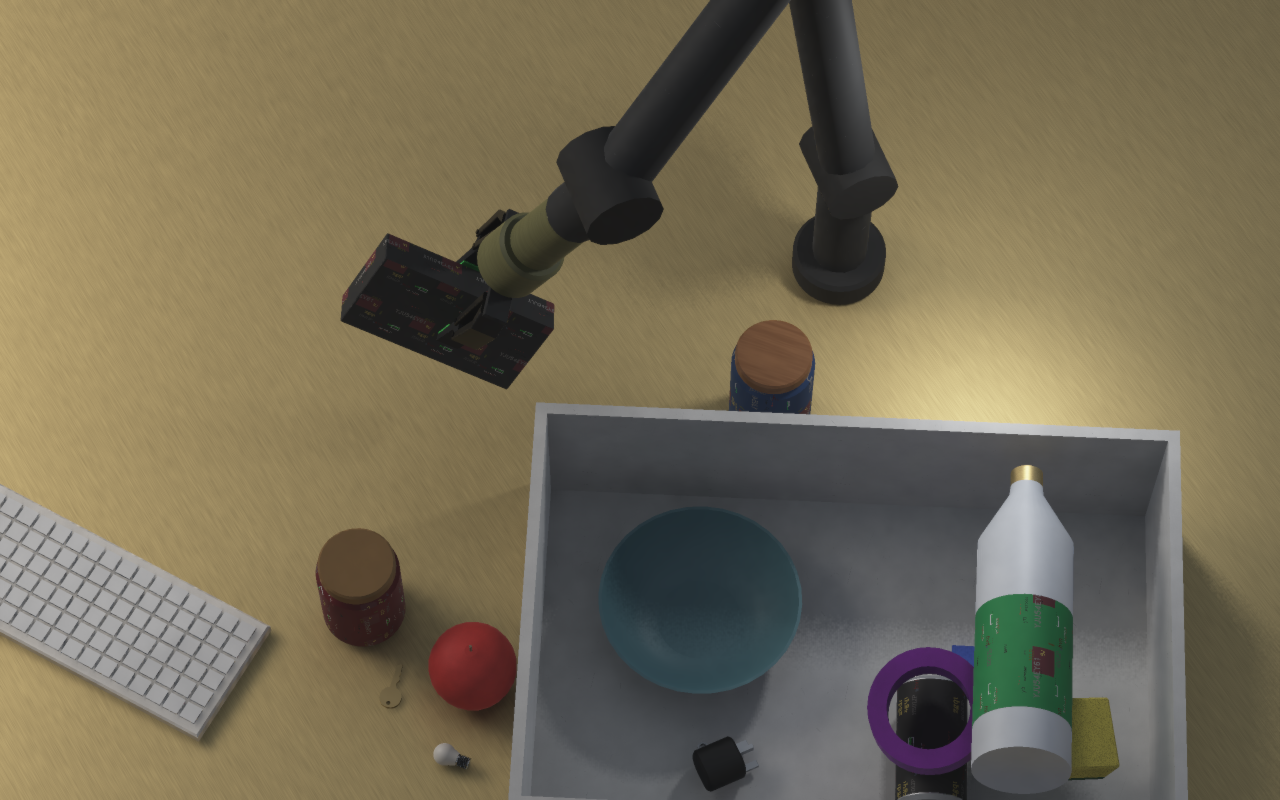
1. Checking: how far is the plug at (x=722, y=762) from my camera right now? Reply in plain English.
Roughly 327 cm from the viewpoint.
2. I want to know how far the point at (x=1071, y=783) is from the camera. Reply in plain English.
The depth is 330 cm.
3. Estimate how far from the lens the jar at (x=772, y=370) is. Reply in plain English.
It's 333 cm away.
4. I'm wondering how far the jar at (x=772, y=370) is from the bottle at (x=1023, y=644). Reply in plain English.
Looks like 38 cm.
